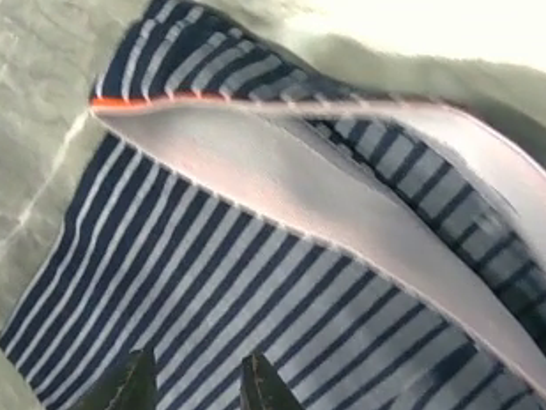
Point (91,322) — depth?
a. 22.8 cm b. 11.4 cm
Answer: a. 22.8 cm
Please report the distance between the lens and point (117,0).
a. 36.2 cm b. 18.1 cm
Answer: b. 18.1 cm
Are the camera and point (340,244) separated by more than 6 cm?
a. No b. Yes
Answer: b. Yes
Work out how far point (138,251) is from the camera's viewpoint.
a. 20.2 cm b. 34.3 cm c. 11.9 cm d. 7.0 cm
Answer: a. 20.2 cm
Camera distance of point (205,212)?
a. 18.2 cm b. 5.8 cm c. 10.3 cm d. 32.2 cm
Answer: a. 18.2 cm
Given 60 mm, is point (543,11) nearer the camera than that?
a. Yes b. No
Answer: b. No
